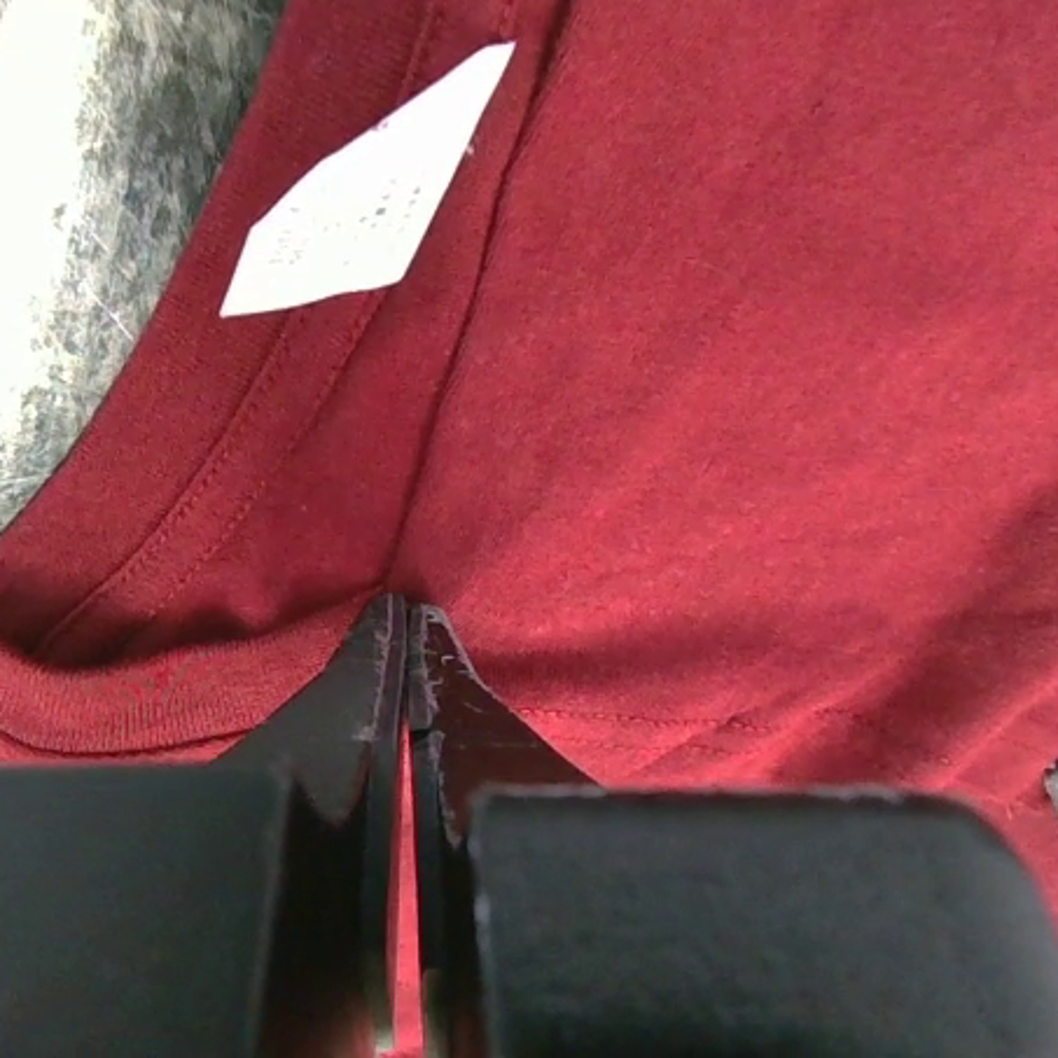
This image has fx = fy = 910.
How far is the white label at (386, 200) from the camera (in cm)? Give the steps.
Real size ≈ 1.5 cm
Edges: (342, 150), (421, 239)
Apparent size = √((421 − 342)² + (239 − 150)²) = 119 px
Depth = focal length × real size / apparent size = 910 × 1.5 / 119 = 11.5 cm
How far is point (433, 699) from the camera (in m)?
0.099
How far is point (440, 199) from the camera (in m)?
0.115
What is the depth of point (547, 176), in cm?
11.6
